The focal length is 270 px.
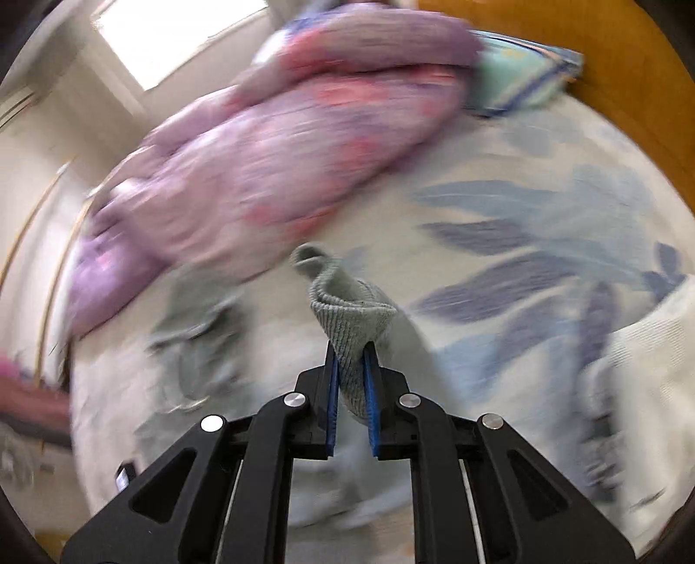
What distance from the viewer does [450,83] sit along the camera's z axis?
428mm

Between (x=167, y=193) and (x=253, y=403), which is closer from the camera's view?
(x=253, y=403)

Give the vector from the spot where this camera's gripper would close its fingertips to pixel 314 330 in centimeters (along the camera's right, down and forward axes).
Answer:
(-5.0, 3.0, 26.2)

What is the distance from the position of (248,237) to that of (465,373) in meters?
0.416

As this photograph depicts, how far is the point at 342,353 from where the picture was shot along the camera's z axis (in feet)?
0.359

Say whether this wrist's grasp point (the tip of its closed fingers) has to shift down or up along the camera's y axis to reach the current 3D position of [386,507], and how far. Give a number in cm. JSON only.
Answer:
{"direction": "down", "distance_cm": 23.8}

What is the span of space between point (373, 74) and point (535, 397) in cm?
62.1

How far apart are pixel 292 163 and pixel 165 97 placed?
9.136 feet

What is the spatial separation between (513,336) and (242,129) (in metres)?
0.647

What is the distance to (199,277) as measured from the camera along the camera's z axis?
49.6 centimetres

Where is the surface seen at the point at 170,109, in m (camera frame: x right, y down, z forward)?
(-1.845, -1.836, 1.874)

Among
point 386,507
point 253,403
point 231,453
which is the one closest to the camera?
point 231,453

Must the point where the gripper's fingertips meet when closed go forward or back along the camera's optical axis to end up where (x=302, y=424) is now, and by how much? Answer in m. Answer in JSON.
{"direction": "back", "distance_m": 0.056}

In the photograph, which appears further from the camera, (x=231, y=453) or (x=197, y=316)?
(x=197, y=316)

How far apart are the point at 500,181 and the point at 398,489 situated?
19.58 inches

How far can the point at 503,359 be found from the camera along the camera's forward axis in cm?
27.1

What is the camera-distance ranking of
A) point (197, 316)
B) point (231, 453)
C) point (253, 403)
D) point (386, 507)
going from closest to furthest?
point (231, 453)
point (386, 507)
point (253, 403)
point (197, 316)

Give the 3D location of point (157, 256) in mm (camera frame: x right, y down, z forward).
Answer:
(-525, -80, 601)

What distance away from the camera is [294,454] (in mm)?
67

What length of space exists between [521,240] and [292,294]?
0.373 metres

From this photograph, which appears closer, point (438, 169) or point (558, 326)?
point (558, 326)

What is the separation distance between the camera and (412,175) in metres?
0.463

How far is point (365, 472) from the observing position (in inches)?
10.49

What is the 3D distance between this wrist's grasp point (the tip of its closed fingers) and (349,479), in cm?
24.7

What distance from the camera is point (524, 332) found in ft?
0.896

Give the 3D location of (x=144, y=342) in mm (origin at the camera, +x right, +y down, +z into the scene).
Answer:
(-533, 152, 541)

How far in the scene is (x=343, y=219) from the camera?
1.547 ft
